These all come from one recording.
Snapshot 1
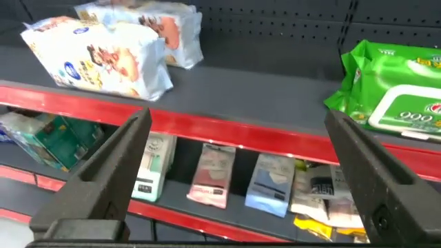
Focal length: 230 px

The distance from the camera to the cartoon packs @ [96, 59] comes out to 33.4 cm.
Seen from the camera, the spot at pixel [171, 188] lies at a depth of 73.0 cm.
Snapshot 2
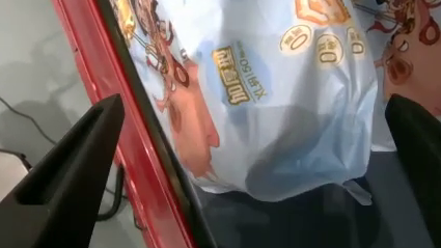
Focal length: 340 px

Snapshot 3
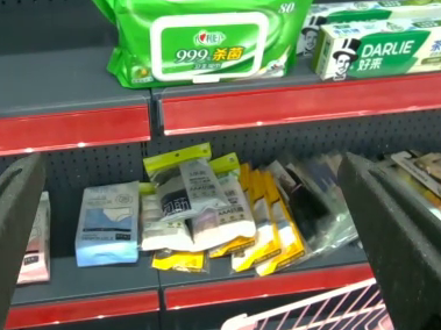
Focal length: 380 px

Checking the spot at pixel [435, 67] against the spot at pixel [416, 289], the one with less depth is the spot at pixel [416, 289].
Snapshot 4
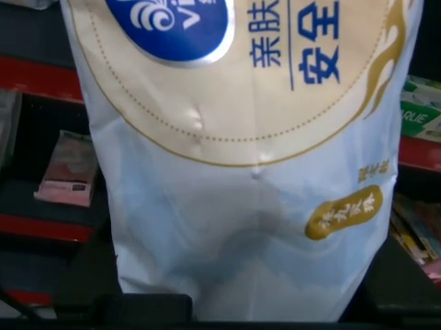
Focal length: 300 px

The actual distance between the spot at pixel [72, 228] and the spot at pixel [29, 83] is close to 40.3 cm.
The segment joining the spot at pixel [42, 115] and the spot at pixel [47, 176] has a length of 20.5 cm.
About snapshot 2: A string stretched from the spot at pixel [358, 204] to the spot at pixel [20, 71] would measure 119.7 cm.
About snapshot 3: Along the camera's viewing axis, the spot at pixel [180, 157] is 81.9 cm out.
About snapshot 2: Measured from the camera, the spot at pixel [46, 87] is 111.9 cm away.
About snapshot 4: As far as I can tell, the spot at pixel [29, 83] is 35.5 cm from the camera.
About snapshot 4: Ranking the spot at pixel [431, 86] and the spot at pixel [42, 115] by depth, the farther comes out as the spot at pixel [42, 115].
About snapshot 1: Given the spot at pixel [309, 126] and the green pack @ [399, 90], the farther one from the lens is the spot at pixel [309, 126].
